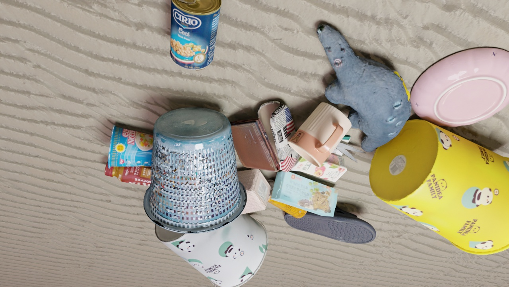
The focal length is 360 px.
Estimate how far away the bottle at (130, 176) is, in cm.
94.0
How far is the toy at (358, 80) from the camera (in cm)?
68.9
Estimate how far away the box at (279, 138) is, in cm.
77.2
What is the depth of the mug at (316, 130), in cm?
71.8
